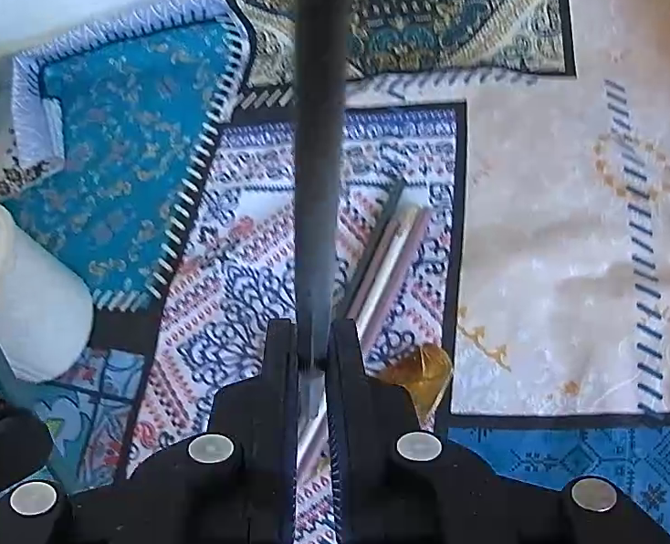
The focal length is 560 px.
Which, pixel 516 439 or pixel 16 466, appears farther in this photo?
pixel 516 439

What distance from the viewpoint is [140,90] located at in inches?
17.40

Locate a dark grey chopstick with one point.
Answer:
[319, 142]

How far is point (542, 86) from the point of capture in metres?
0.329

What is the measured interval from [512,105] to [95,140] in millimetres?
327

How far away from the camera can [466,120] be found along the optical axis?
336mm

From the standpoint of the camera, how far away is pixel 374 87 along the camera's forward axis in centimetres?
36.3

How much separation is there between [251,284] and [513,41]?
0.791ft

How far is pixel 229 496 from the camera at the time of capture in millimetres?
76

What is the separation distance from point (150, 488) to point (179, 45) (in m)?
0.441

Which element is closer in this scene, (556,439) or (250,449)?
(250,449)

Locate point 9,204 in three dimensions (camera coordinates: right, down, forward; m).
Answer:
(-0.281, -0.052, 0.427)

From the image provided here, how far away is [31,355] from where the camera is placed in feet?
1.005

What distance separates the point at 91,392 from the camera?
322 mm

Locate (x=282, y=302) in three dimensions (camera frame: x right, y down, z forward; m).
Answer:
(-0.030, 0.017, 0.318)

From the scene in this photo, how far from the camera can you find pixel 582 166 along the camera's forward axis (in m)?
0.299

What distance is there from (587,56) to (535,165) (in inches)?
3.98

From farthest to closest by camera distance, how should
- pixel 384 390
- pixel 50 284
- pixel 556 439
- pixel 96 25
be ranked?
pixel 96 25 → pixel 50 284 → pixel 556 439 → pixel 384 390
